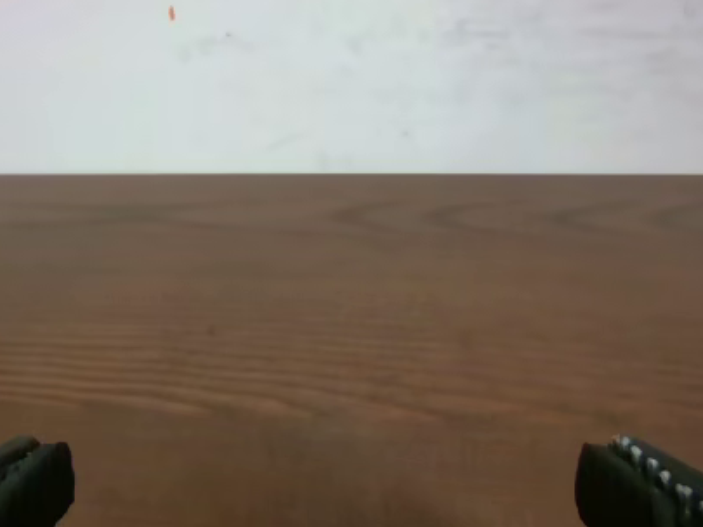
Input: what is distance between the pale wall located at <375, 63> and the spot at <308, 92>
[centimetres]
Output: 7
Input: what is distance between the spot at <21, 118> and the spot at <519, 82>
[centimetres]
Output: 53
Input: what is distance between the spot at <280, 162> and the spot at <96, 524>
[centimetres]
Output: 43
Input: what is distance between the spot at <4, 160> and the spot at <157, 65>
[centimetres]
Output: 23
